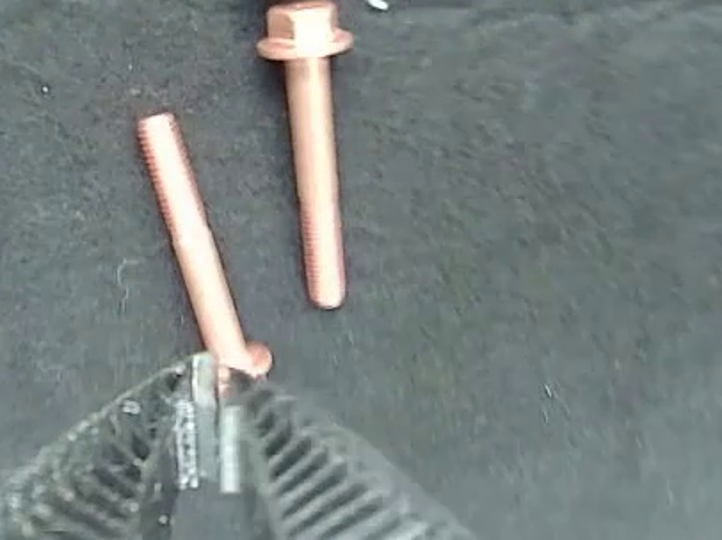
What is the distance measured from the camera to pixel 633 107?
0.660 ft

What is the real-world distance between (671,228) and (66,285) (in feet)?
0.493

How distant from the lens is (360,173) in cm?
19.1

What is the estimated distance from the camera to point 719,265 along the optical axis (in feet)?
0.723

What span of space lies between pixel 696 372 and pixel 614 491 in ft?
0.133

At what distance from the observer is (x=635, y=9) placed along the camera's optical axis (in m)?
0.193

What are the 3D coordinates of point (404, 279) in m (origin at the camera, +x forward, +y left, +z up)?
(0.203, -0.011, -0.002)

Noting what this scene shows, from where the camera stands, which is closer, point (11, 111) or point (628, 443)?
point (11, 111)

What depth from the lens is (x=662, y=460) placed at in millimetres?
237

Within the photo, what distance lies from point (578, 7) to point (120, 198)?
0.371 feet

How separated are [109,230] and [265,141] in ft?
0.136

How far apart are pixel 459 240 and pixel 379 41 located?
2.06 inches

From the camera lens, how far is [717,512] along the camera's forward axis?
0.813 feet

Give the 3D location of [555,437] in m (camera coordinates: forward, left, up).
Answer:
(0.227, -0.053, -0.046)

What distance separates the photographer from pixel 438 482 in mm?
225

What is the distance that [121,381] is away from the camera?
194mm

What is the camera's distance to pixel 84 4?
6.46 inches

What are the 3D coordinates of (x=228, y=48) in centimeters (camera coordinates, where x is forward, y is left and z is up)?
(17.5, 2.9, 4.8)

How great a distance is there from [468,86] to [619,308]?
0.239ft
